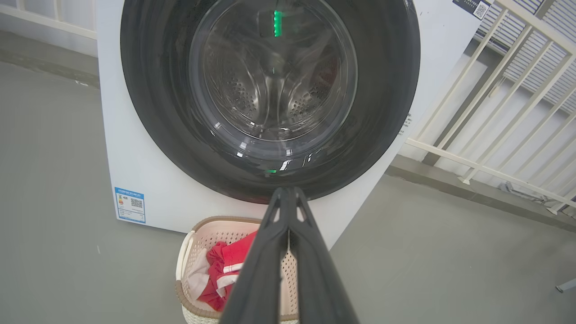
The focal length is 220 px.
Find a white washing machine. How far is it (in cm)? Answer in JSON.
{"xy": [258, 89], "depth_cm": 44.3}
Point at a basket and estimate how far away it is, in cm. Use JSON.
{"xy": [225, 228], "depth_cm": 55.7}
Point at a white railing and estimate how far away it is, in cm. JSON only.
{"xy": [479, 164], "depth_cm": 150.6}
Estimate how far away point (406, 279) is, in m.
0.768
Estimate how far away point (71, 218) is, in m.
0.555
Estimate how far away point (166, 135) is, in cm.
40.6
